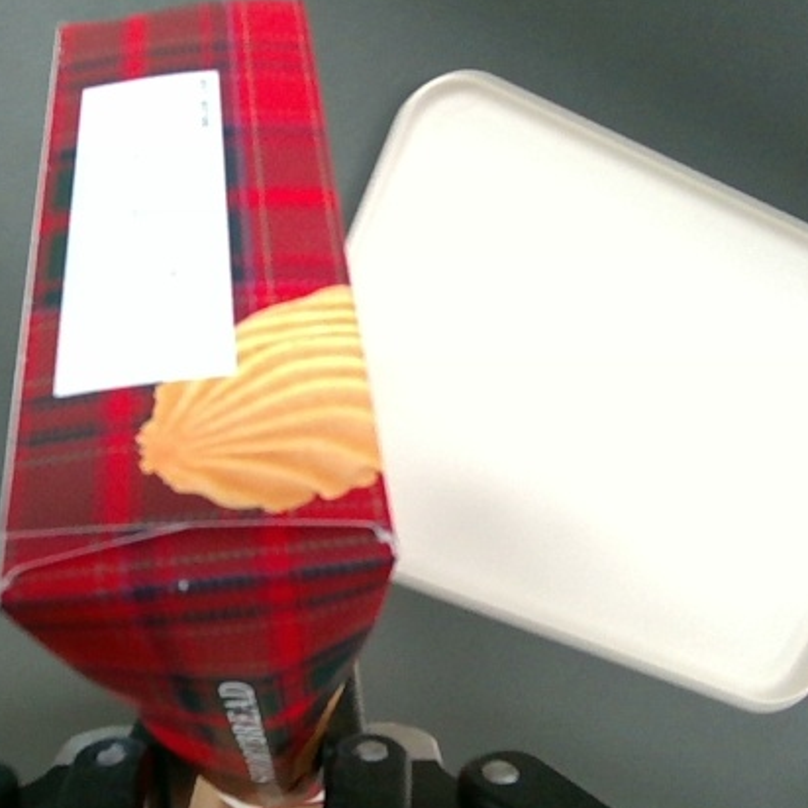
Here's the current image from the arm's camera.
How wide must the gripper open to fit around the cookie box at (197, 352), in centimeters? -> Around 3.7 cm across.
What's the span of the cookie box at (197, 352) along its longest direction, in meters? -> around 0.102 m
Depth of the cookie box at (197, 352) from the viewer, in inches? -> The cookie box at (197, 352) sits about 3.1 in away.
